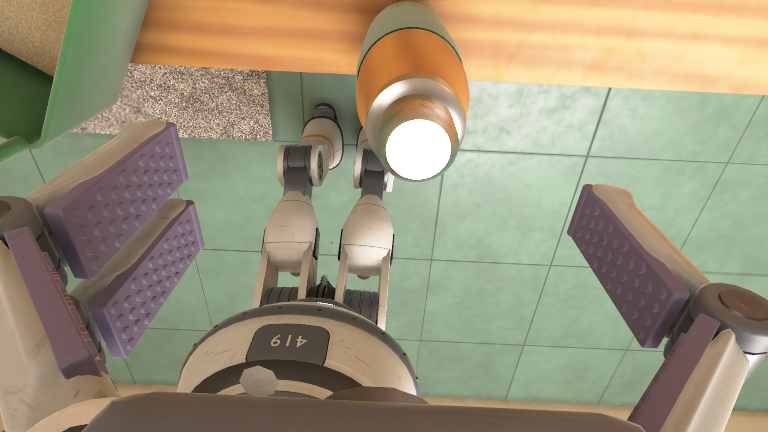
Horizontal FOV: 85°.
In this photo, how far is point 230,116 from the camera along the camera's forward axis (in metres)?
1.280

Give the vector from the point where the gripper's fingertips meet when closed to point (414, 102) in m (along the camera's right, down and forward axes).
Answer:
(0.016, -0.053, 0.084)

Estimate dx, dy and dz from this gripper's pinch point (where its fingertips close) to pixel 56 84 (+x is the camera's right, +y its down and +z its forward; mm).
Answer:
(-290, -111, 238)

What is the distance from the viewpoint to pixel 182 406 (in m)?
0.022

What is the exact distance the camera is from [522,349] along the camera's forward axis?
6.042 feet

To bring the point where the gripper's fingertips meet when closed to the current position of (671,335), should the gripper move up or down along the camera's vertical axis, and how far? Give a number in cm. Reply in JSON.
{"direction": "down", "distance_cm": 3.3}

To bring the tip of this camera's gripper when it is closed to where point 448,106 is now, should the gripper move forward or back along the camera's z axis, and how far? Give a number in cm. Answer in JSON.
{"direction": "forward", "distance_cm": 10.0}

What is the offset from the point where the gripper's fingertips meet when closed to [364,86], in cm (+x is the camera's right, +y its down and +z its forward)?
(-1.2, -7.7, 13.6)

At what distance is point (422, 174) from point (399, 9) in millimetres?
214

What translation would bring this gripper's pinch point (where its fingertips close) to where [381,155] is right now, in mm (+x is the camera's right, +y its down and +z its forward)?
(-1, -27, 92)

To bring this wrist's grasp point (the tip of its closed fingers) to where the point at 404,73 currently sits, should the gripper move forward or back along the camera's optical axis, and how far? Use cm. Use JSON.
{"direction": "forward", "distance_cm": 11.1}

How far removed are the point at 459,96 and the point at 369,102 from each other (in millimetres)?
56

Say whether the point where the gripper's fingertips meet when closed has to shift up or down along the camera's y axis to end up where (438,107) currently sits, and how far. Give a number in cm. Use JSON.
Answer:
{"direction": "up", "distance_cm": 5.1}

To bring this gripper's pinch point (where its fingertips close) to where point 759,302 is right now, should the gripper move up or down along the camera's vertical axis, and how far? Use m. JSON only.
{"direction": "down", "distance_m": 0.023}

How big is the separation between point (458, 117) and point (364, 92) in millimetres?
67

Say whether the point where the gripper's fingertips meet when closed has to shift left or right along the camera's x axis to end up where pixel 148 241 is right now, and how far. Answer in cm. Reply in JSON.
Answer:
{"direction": "left", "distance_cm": 6.4}

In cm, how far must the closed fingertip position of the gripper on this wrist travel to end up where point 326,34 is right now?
39.1

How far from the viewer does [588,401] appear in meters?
2.036

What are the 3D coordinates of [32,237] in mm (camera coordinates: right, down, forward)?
(-61, 4, 73)

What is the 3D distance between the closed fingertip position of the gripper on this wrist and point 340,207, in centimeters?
133.7
